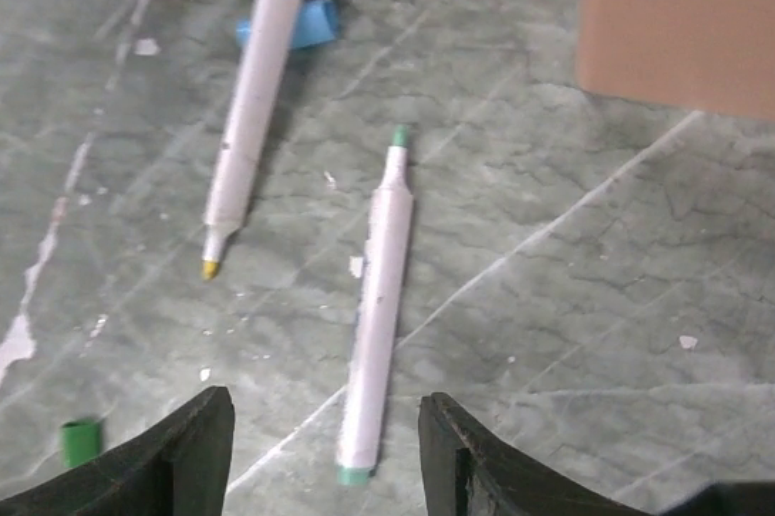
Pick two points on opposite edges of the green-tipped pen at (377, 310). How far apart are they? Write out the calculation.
Real span ≈ 11.4 cm
Endpoints: (354, 482), (403, 127)
Apparent span = √((403 − 354)² + (482 − 127)²) = 358 px
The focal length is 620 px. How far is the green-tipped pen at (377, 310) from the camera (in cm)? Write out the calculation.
Distance from the camera = focal length × real span ÷ apparent span = 620 × 11.4 ÷ 358 = 19.7 cm
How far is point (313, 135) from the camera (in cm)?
20.2
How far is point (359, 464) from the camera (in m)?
0.200
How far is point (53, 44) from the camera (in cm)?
23.2
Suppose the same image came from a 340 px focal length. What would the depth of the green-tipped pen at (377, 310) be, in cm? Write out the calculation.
Distance from the camera = focal length × real span ÷ apparent span = 340 × 11.4 ÷ 358 = 10.8 cm
